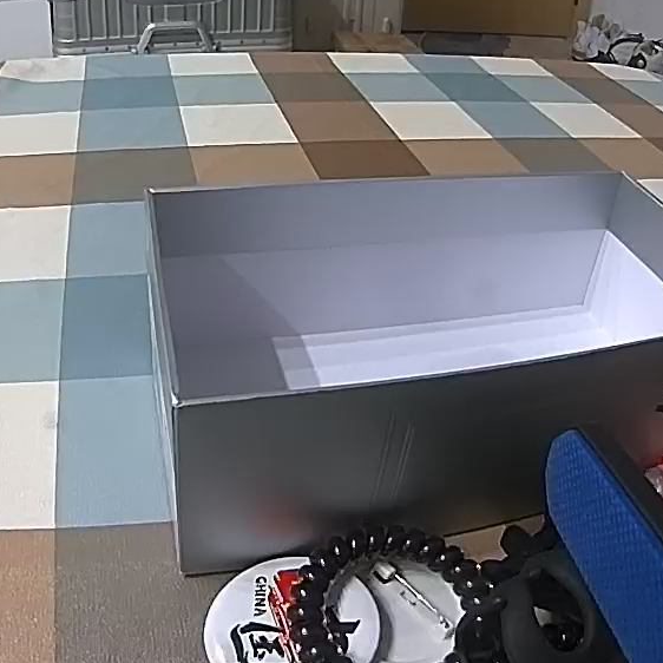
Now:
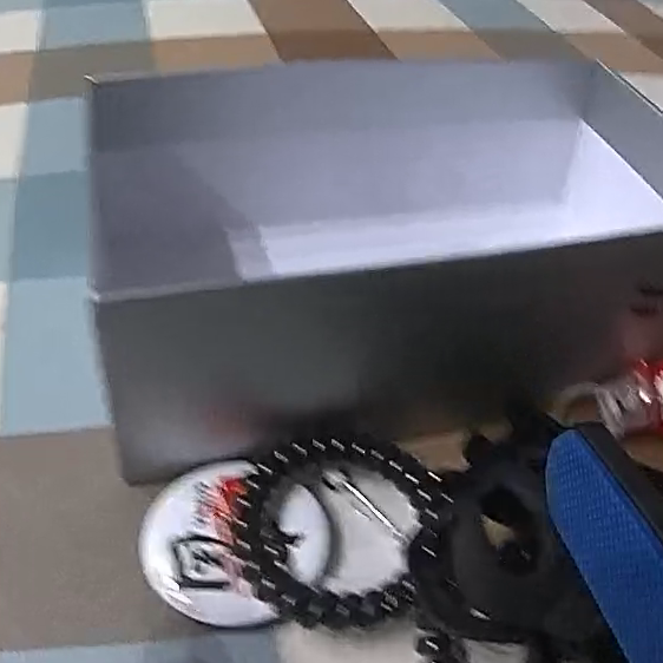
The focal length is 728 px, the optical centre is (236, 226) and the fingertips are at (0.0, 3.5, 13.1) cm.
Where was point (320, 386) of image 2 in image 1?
[370, 485]
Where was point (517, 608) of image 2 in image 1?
out of view
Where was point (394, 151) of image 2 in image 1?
[430, 262]
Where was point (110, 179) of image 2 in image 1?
[172, 287]
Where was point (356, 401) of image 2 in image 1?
[404, 499]
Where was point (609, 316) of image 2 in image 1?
[636, 415]
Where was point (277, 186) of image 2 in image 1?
[322, 296]
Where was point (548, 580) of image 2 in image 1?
[591, 654]
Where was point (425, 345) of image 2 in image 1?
[467, 446]
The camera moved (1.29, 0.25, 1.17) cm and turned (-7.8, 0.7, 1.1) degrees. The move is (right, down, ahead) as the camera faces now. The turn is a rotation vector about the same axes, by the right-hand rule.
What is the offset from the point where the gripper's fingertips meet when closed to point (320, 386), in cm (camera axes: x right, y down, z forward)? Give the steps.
Same point in image 1: (370, 485)
Lens distortion: too large to triangulate
Depth by eye: about 16.2 cm
Right of the camera = (x - centre x) * depth / focal length = (320 - 236) * 16.2 / 728 = 1.9 cm
Down from the camera = (y - centre y) * depth / focal length = (386 - 226) * 16.2 / 728 = 3.6 cm
From the fingertips = (right, down, depth) - fingertips = (1.9, 3.6, 16.2) - (0.0, 3.5, 13.1) = (1.9, 0.1, 3.1) cm
Between the fingers? no
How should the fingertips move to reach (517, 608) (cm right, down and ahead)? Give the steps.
Same point in image 1: out of view, so can't triangulate
Depth by eye: about 12.6 cm
Right of the camera: about 5.7 cm
Down from the camera: about 7.8 cm
From the fingertips = (right, down, depth) - fingertips = (5.7, 7.8, 12.6) - (0.0, 3.5, 13.1) = (5.7, 4.3, -0.5) cm
Between the fingers? no
